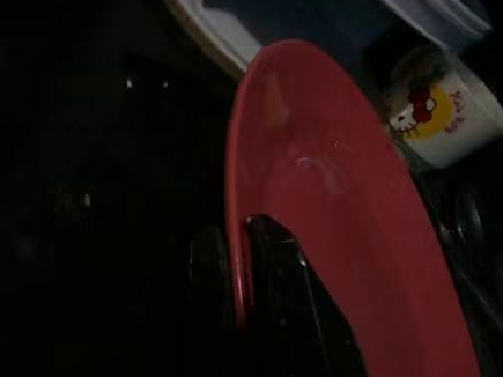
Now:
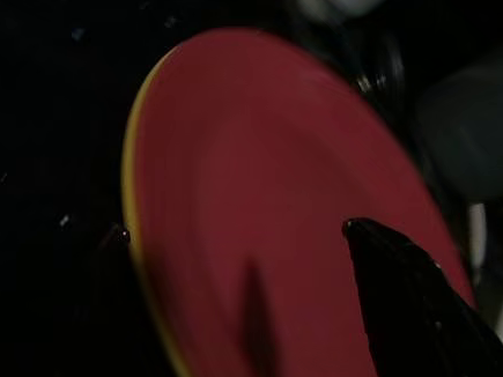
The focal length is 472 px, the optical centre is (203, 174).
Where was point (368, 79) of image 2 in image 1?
[446, 228]
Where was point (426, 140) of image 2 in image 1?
out of view
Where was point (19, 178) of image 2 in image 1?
[159, 292]
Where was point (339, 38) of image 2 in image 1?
[419, 188]
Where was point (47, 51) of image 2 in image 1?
[183, 188]
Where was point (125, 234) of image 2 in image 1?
on the gripper
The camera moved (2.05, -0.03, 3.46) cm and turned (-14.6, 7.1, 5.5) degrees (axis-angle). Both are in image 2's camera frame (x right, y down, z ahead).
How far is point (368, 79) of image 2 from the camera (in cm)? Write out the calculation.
In image 1: (446, 228)
Lens distortion: small
Without the rotation = (446, 228) rotated by (14.6, -7.1, -5.5) degrees = (376, 88)
Disparity in y = 88 - 79 = 9 px, too small to triangulate
Depth: about 35.0 cm
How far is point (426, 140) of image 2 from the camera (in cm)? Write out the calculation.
In image 1: out of view, so can't triangulate
Depth: about 37.4 cm
